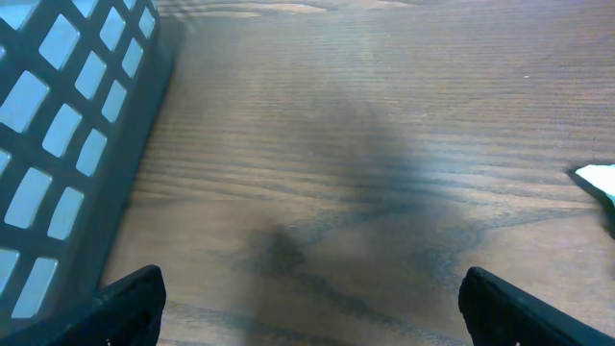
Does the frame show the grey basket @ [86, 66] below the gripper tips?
No.

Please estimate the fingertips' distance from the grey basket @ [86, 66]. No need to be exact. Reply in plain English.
16 cm.

